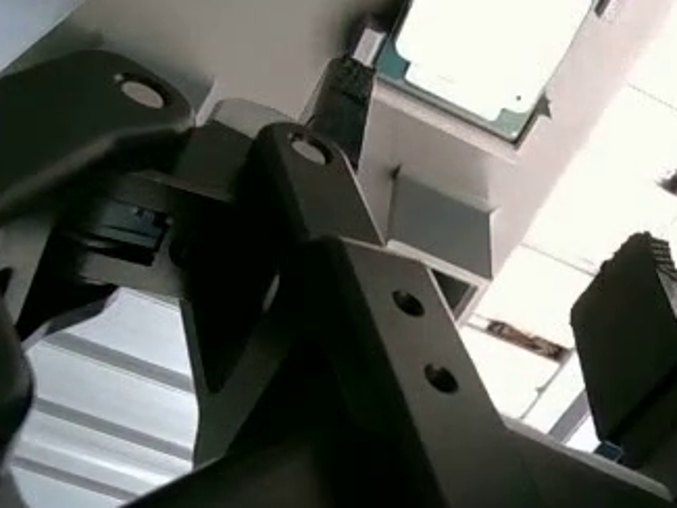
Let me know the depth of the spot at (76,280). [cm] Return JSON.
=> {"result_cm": 11}
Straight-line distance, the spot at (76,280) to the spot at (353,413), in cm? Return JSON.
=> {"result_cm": 5}
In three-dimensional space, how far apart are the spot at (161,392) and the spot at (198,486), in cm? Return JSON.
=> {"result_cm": 27}
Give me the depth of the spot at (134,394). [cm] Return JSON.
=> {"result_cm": 34}
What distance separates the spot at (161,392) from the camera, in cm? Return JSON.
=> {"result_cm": 34}
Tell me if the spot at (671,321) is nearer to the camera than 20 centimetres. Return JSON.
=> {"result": true}
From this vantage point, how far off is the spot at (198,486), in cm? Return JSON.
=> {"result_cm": 7}
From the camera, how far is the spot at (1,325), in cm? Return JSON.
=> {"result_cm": 7}
